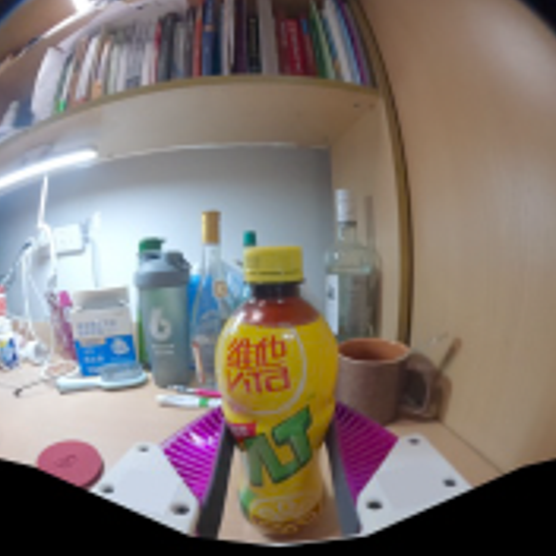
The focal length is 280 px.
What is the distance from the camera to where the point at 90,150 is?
35.2cm

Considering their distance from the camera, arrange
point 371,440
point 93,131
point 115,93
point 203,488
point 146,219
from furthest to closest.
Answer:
point 146,219 > point 93,131 > point 115,93 > point 371,440 > point 203,488

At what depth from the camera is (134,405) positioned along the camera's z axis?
33.5cm

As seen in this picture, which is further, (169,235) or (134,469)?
(169,235)

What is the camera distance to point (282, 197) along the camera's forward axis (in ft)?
2.36

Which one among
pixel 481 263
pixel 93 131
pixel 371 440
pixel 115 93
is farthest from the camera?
pixel 93 131

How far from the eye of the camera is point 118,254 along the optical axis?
658mm

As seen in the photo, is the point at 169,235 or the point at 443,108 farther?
the point at 169,235

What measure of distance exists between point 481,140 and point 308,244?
559mm

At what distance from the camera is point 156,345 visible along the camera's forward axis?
391 millimetres

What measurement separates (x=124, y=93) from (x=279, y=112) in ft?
0.85

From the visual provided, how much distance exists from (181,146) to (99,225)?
0.34 meters

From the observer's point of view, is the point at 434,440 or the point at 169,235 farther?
the point at 169,235

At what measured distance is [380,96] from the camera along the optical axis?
1.106ft

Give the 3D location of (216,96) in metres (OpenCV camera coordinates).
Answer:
(-0.091, -0.273, 0.339)

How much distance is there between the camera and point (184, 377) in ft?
1.36

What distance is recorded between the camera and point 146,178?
65.4 centimetres

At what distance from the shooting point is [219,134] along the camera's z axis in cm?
48.8

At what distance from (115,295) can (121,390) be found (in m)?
0.17

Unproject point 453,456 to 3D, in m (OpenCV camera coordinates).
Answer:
(0.191, 0.189, 0.203)

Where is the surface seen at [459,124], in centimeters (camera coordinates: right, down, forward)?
(20.8, -18.2, 22.6)

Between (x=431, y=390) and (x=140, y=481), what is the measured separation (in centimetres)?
35.7

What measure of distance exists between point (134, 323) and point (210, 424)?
43.0 cm
